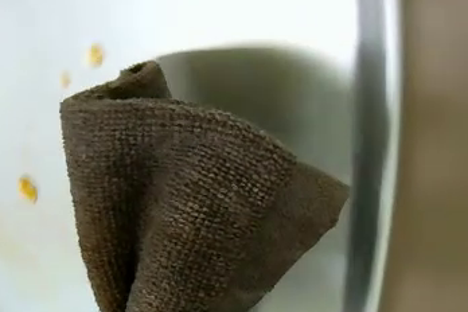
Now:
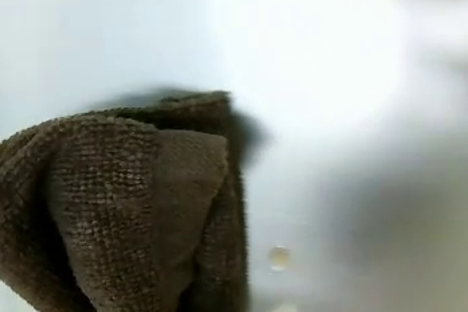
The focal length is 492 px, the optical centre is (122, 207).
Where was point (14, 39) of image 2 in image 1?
out of view
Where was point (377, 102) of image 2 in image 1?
out of view
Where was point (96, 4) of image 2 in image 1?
out of view
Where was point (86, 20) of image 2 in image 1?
out of view
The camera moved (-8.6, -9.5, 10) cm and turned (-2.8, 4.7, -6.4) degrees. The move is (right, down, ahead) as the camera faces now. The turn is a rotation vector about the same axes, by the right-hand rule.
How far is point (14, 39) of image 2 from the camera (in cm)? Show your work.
In image 1: out of view, so can't triangulate
Estimated depth ≈ 15.2 cm
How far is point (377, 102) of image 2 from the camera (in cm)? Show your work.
In image 1: out of view, so can't triangulate
Estimated depth ≈ 10.9 cm
